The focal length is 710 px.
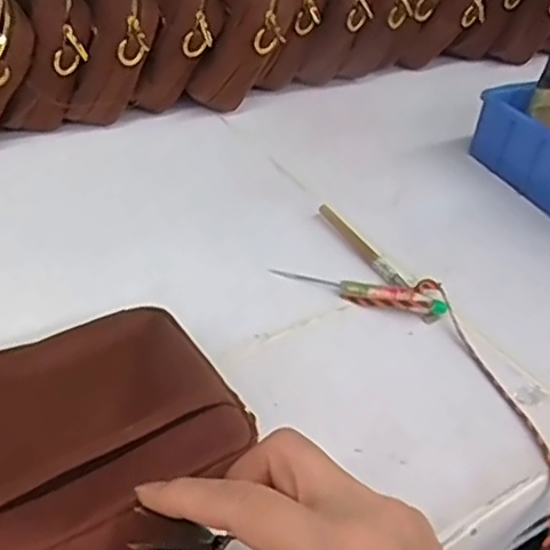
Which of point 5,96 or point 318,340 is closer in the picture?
point 318,340

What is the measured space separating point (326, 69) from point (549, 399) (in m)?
0.427

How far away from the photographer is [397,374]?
453 mm

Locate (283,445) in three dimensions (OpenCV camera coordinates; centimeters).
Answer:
(0.3, 6.5, 27.7)

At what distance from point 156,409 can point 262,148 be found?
1.223 ft

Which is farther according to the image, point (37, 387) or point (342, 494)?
point (37, 387)

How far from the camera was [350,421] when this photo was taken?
0.417 meters

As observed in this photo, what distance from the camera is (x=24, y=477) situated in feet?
0.936

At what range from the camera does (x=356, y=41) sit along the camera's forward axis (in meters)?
0.732

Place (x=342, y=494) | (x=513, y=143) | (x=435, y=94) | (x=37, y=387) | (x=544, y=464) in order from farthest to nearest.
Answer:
1. (x=435, y=94)
2. (x=513, y=143)
3. (x=544, y=464)
4. (x=37, y=387)
5. (x=342, y=494)

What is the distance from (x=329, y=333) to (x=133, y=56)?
0.291m

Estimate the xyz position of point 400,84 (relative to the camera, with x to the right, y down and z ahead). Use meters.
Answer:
(0.139, -0.212, 0.798)

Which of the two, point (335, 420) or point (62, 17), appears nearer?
point (335, 420)

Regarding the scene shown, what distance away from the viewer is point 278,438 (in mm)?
281

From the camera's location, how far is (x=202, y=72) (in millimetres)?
659

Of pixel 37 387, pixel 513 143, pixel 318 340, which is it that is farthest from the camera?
pixel 513 143

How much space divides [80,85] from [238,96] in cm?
15.3

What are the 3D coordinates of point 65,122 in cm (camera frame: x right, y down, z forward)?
(-18.4, -13.4, 61.6)

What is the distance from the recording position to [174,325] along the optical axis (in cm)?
37.9

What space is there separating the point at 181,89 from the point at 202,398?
16.26 inches

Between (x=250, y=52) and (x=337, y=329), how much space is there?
0.297 metres

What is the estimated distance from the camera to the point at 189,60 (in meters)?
0.626

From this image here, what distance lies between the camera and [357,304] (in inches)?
19.34
